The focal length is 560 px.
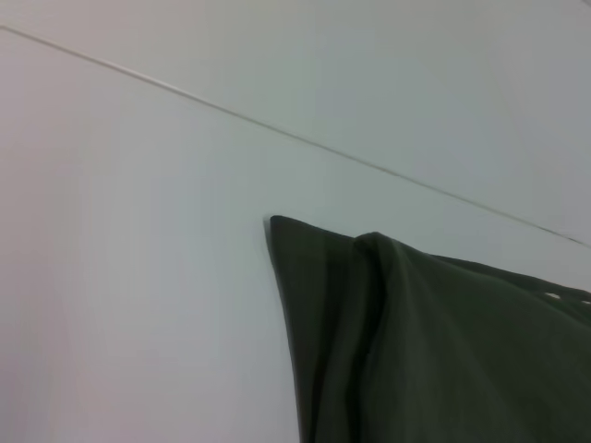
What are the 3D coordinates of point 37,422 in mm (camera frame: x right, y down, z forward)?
(-77, 61, 174)

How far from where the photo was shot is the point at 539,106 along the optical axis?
21.52 inches

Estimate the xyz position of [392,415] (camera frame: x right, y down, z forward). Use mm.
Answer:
(40, 74, 219)

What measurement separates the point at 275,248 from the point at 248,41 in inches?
6.36

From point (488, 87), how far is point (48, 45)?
382 mm

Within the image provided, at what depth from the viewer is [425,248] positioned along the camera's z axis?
0.326 meters

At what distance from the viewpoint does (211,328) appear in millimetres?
224

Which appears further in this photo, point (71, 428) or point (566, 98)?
point (566, 98)

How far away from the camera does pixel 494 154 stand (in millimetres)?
441

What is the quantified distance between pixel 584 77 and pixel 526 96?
18.3 cm

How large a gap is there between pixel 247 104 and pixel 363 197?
0.279 ft

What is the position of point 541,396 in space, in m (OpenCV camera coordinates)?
(0.125, 0.085, 0.283)

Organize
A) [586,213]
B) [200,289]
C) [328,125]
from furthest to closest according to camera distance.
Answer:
[586,213] → [328,125] → [200,289]

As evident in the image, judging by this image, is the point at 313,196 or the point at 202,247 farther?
the point at 313,196

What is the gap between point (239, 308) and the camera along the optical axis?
0.236 meters

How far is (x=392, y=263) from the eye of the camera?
243 mm

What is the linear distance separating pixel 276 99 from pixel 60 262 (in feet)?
0.574

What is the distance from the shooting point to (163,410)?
0.644ft

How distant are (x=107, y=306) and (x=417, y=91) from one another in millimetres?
313

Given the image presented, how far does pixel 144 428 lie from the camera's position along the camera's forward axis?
189mm

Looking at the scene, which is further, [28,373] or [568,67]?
[568,67]

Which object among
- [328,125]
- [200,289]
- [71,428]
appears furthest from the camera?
[328,125]

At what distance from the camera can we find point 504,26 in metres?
0.636
